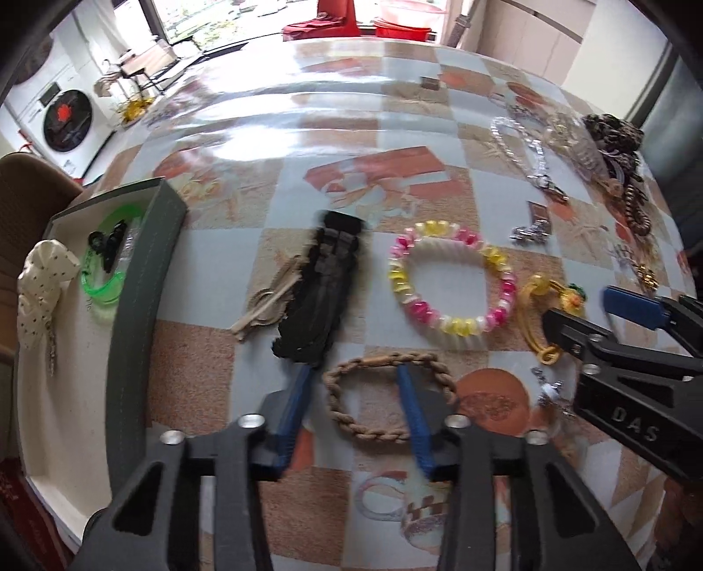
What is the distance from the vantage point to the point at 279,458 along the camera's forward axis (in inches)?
2.68

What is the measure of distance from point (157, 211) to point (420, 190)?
0.171 m

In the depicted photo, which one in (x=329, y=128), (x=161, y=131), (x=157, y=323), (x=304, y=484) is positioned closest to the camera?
(x=304, y=484)

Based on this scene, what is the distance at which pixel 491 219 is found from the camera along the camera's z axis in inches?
5.89

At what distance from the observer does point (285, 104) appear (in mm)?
193

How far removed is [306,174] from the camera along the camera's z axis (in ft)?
0.537

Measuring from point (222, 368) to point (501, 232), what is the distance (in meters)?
0.179

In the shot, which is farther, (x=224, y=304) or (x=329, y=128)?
(x=329, y=128)

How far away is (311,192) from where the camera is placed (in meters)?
0.159

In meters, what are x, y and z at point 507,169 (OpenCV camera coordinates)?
(0.116, -0.099, 0.164)

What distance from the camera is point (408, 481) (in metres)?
0.107

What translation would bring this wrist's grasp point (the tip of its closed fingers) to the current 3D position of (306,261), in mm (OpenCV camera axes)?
(-24, -55, 6)

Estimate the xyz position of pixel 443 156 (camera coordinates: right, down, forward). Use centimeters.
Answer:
(6.4, -10.3, 16.7)

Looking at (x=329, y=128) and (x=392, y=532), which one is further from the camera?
(x=329, y=128)

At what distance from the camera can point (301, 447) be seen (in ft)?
0.375

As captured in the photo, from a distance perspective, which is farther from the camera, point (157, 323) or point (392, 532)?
point (157, 323)

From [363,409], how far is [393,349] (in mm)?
32

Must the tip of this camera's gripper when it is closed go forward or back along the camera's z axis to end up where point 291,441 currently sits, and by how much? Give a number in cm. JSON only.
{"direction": "back", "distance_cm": 5.5}

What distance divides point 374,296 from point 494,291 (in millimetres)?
67

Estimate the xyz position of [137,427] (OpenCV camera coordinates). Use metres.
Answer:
(-0.131, 0.077, 0.110)

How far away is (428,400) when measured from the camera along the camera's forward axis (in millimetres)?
89

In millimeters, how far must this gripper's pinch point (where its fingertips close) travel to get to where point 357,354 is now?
10

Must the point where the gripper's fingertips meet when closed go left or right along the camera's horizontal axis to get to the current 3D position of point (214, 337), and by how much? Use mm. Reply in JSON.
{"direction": "left", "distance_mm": 76}

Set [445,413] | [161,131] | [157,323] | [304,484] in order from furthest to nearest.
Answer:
[161,131]
[157,323]
[304,484]
[445,413]

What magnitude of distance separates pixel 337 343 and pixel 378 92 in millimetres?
222

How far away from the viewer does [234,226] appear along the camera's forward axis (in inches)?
6.04

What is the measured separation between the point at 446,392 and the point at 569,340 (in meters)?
0.067
